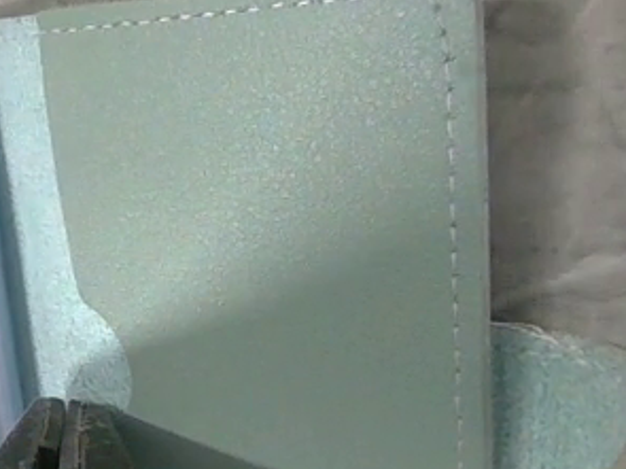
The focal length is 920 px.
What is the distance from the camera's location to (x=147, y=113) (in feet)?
0.41

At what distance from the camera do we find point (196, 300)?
5.05 inches

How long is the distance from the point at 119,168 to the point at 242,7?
0.092 ft

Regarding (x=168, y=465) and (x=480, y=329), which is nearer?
(x=480, y=329)

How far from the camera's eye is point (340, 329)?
12.1 cm

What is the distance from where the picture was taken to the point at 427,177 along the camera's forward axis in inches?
4.45

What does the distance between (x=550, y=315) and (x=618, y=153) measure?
2.0 centimetres

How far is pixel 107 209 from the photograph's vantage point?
13.0 cm

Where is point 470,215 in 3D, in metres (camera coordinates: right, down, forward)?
(0.017, -0.002, 0.113)

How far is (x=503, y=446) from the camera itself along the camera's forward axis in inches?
4.75

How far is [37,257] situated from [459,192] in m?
0.06

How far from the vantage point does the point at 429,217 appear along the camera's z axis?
4.50 inches

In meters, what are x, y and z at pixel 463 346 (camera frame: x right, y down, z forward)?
(0.017, 0.014, 0.117)

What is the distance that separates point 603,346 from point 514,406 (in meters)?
0.01

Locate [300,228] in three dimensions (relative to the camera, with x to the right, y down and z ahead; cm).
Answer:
(-0.2, -0.1, 12.0)

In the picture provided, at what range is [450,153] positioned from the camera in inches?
4.39

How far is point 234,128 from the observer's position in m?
0.12

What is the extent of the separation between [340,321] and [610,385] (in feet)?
0.10

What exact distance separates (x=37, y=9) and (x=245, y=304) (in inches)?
2.11
